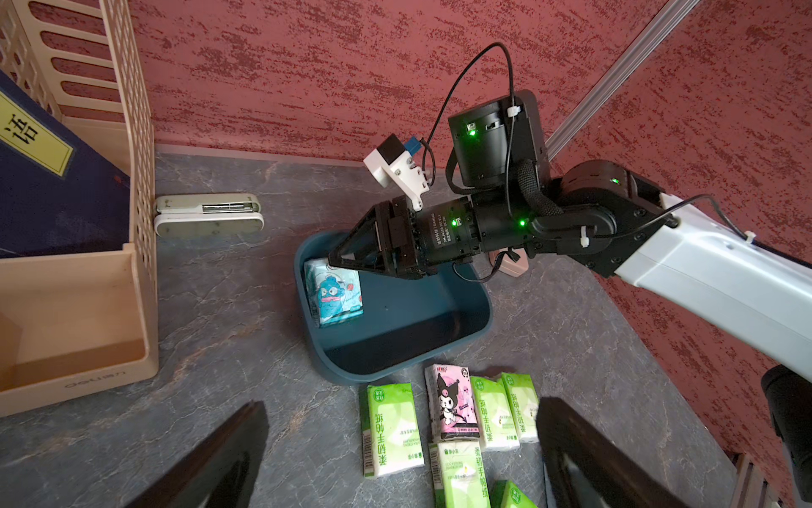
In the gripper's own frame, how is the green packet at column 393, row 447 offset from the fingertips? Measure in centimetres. Move the gripper 0.9 centimetres to the left, 19.4 centimetres down and 10.4 centimetres forward.
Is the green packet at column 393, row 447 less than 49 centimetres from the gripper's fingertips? Yes
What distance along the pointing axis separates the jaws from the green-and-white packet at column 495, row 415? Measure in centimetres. 15.9 centimetres.
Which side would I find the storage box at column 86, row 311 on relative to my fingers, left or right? Easy: left.
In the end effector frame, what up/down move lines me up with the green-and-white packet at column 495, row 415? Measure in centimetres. Looks like 22.8 centimetres down.
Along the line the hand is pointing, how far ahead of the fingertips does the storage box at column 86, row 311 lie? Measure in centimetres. 12.4 centimetres from the fingertips.
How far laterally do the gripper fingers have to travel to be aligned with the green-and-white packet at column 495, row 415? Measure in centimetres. I'd say 11.0 centimetres to the right.
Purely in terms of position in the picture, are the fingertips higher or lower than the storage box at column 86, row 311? The fingertips are lower in the picture.
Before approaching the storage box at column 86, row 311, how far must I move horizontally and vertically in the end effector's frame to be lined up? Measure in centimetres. To center the storage box at column 86, row 311 on the tool axis, the gripper moves 25.8 centimetres to the left and 5.7 centimetres down.
